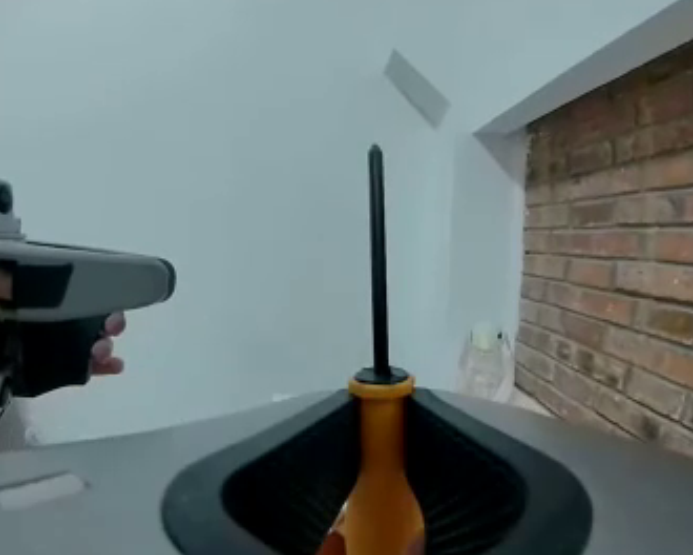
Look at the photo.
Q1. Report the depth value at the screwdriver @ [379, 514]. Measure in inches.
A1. 4.2 inches.

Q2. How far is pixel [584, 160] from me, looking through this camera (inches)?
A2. 19.9 inches.

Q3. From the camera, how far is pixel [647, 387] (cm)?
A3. 36.9 centimeters.

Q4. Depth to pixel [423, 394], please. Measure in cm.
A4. 10.5 centimeters.

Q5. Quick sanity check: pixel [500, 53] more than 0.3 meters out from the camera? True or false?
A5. True.

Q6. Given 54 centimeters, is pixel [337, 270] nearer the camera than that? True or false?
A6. False.

